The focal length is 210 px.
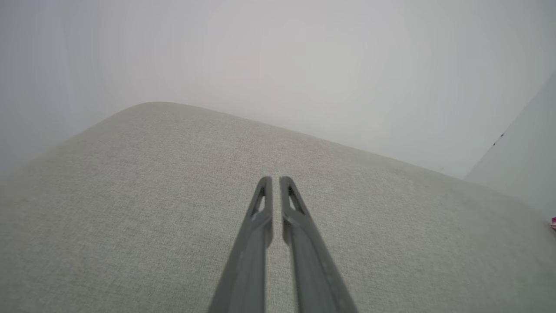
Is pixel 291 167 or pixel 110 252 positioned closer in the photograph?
pixel 110 252

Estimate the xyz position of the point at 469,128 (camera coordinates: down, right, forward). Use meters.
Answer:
(-0.055, 0.610, 0.659)

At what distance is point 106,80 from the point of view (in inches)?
25.45

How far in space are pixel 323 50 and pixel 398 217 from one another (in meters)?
0.450

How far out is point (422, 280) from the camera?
22.9cm

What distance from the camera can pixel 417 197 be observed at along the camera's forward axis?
0.363 metres

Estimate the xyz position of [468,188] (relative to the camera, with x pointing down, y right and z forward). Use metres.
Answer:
(0.098, 0.443, 0.480)

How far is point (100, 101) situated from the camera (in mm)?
685

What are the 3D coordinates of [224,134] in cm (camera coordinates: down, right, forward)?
(-2.2, -9.8, 39.6)

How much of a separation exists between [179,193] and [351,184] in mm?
252

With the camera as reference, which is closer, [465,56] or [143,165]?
[143,165]

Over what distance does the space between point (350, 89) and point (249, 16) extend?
336 mm

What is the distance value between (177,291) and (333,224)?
0.586 feet

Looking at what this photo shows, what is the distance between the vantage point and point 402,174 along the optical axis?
43.1 cm

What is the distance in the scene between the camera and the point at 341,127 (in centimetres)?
68.0

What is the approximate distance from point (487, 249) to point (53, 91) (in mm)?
1156

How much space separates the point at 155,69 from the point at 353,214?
0.654 metres

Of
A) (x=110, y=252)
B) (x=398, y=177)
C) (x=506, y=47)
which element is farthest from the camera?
(x=506, y=47)

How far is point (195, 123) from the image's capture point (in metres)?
0.415

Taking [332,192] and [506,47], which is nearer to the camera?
[332,192]

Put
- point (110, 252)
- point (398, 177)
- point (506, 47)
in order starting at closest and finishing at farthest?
1. point (110, 252)
2. point (398, 177)
3. point (506, 47)

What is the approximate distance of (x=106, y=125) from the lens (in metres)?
0.363

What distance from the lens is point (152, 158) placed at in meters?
0.297
